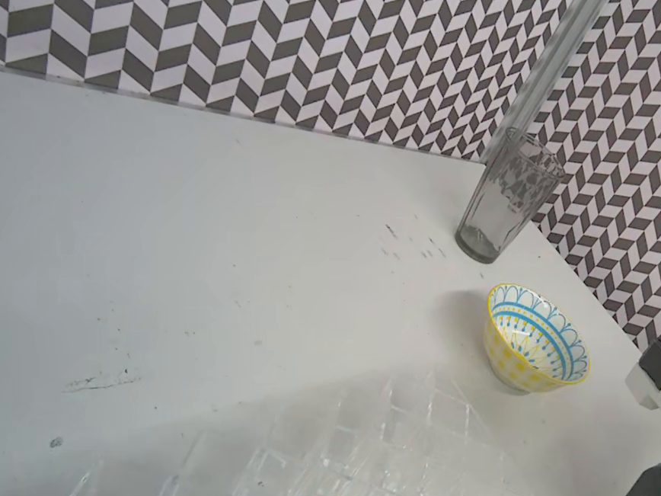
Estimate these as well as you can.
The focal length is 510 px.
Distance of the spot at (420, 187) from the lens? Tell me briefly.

Close to 73.1 cm.

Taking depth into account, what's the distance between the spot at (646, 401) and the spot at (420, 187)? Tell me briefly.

roughly 46.0 cm

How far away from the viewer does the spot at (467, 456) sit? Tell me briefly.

The spot at (467, 456) sits about 39.7 cm away.

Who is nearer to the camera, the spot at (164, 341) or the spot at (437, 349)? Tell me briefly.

The spot at (164, 341) is closer to the camera.

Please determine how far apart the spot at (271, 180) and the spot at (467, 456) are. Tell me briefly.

Roughly 33.4 cm.

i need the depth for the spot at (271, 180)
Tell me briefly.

About 59.1 cm.

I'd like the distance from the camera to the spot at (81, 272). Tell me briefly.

About 41.7 cm from the camera.

